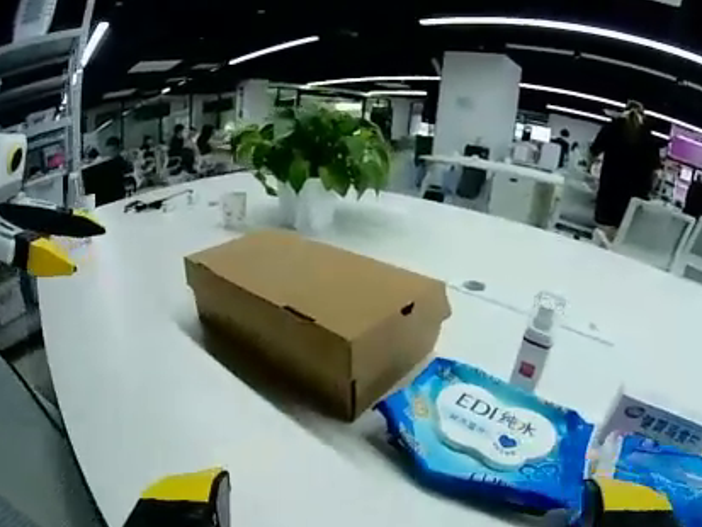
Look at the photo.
Say the depth of the blue wipes pack at (486, 432). Measure in inches. Roughly is fine. Answer: 10 inches
Tell me the distance from the camera to the small white carton at (653, 427). Measure in inches. Roughly is fine. Answer: 8 inches
What's the straight distance from the blue wipes pack at (486, 432) over to the shoe box at (311, 311) (inches)? Roughly is fine. Answer: 7 inches
Need depth of the shoe box at (311, 311) from the camera. Measure in inches. Roughly is fine. Answer: 12 inches
